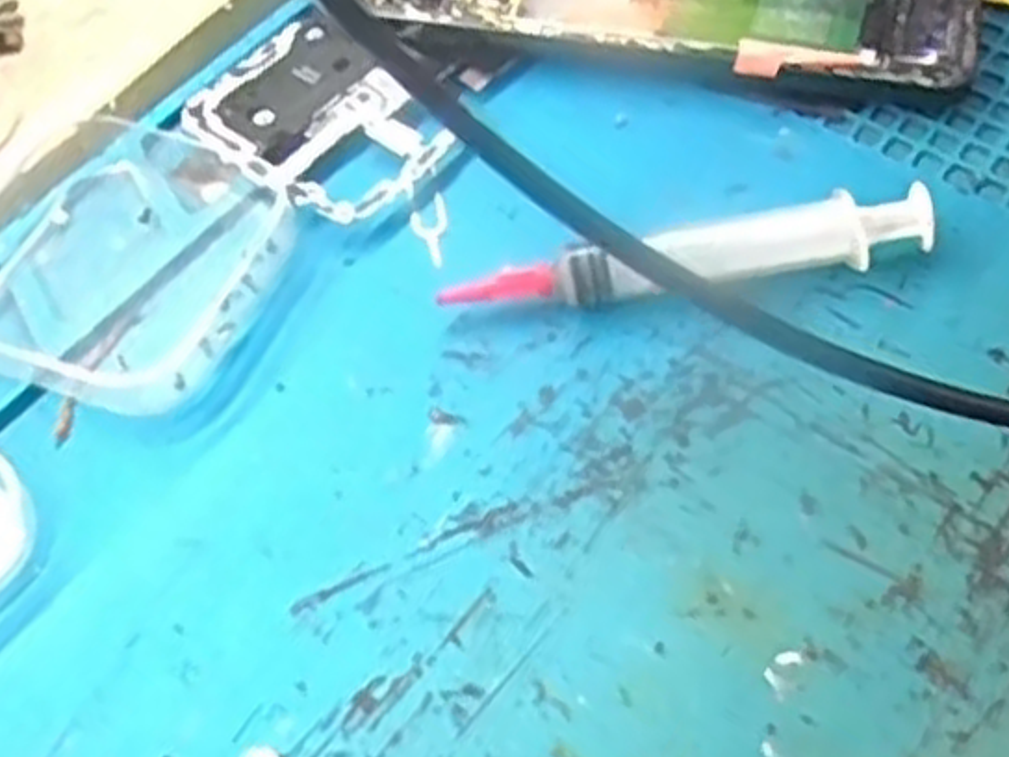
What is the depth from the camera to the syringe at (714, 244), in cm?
27.2
